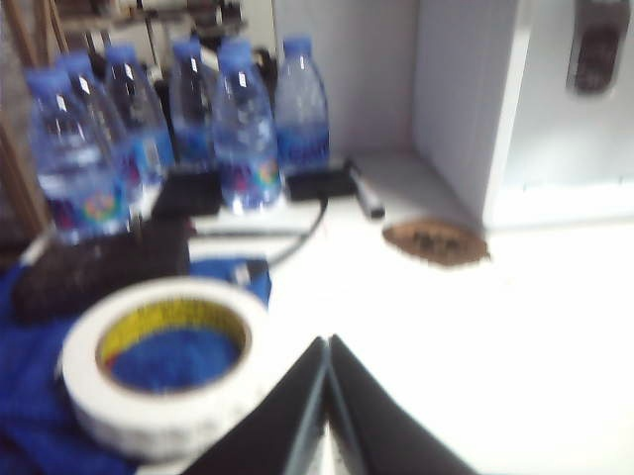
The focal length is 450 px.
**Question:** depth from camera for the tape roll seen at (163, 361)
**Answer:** About 29.3 centimeters.

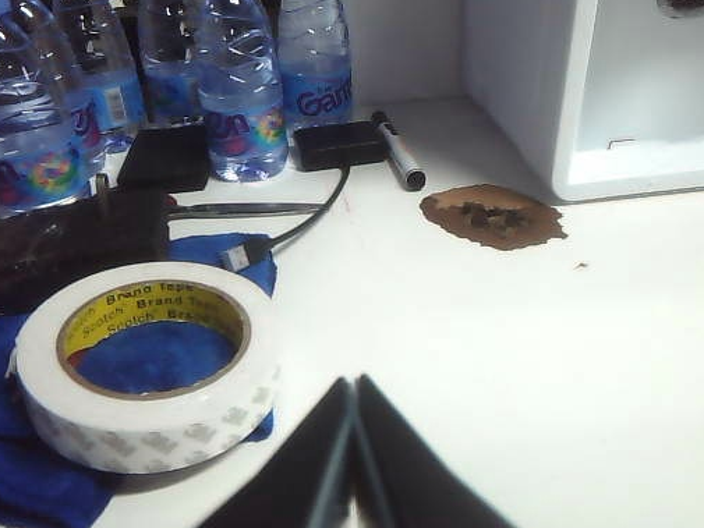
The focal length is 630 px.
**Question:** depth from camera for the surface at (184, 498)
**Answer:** About 30.1 centimeters.

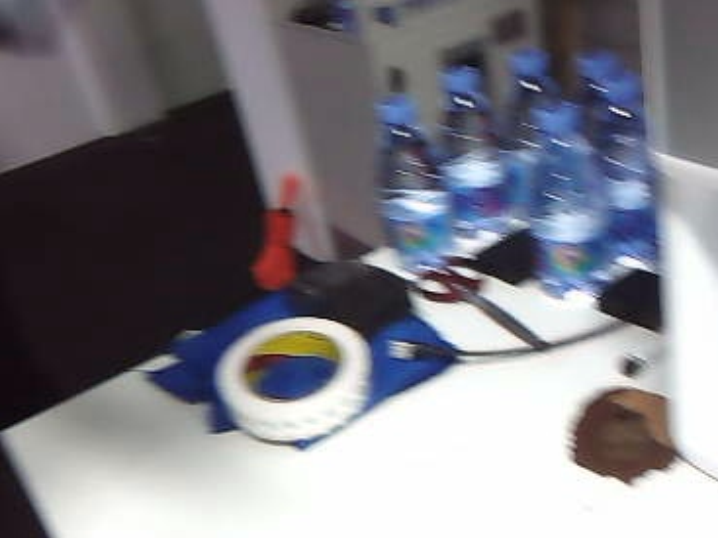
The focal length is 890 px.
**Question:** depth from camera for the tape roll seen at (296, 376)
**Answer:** About 72.0 centimeters.

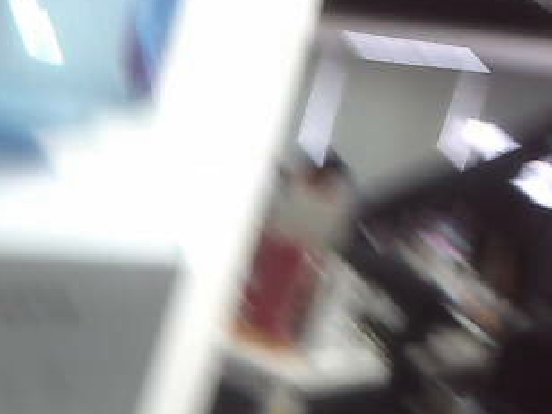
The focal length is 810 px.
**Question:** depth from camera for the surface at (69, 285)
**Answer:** About 46.1 centimeters.

